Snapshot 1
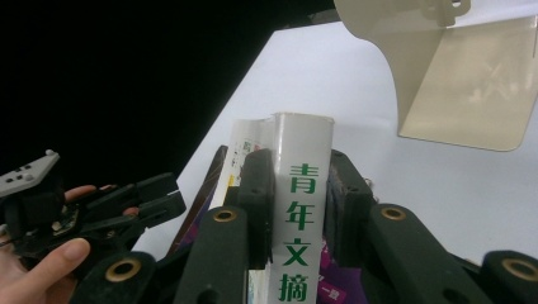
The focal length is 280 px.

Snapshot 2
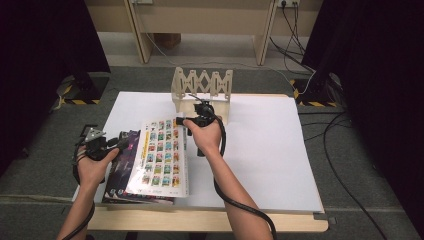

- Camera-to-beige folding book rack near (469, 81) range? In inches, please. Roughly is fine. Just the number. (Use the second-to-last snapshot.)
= 9
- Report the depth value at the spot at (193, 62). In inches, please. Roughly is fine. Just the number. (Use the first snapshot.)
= 48
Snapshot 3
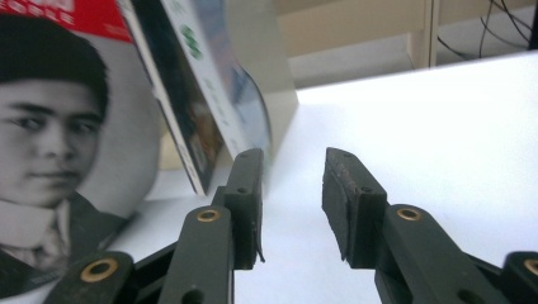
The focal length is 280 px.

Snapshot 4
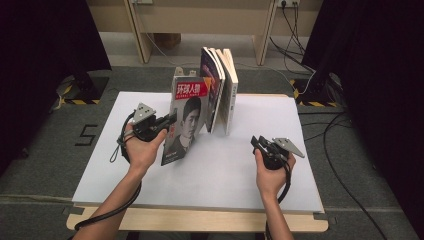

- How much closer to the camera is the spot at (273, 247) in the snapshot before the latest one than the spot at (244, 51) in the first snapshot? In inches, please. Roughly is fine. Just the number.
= 46
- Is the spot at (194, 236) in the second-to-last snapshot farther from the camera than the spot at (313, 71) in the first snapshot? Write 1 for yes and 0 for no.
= 0
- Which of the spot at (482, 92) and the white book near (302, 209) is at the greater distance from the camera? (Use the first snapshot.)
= spot at (482, 92)
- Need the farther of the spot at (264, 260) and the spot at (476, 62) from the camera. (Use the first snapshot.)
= spot at (476, 62)
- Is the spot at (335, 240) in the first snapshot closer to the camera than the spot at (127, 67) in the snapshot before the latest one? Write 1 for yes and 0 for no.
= 1
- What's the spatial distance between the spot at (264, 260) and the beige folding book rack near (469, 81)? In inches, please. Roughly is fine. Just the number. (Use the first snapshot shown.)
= 10
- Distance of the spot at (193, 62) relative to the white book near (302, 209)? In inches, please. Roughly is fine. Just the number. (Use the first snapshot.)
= 49
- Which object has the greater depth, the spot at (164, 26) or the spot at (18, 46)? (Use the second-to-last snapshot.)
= spot at (164, 26)
